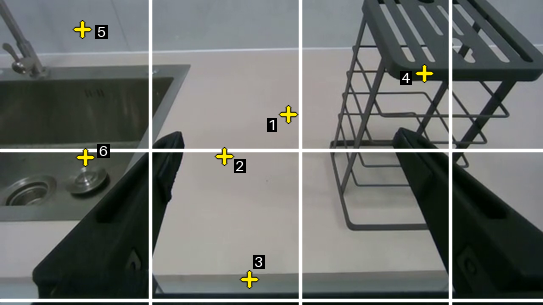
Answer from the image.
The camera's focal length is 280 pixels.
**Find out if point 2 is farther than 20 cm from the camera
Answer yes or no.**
Yes.

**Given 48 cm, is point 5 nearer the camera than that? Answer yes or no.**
No.

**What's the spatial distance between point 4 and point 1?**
They're about 31.1 cm apart.

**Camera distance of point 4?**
About 17.5 cm from the camera.

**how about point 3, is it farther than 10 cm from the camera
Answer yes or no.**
Yes.

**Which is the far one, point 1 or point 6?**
Point 6, I'd say.

